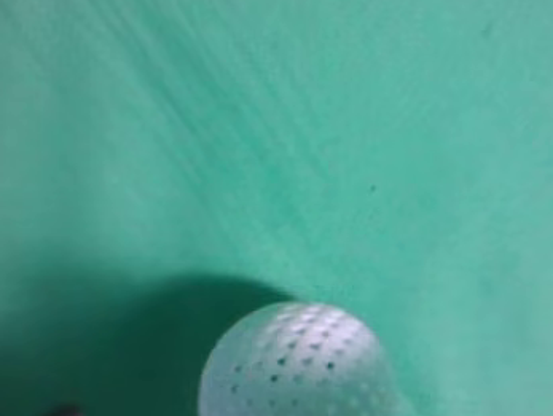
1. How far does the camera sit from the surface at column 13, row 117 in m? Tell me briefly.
Close to 0.203m.
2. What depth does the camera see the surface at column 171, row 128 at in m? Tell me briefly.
That's 0.197m.
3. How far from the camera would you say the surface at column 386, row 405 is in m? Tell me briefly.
Estimated at 0.160m.
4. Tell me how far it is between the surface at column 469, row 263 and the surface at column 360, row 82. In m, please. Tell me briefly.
They're about 0.052m apart.
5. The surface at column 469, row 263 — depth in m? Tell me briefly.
It's about 0.186m away.
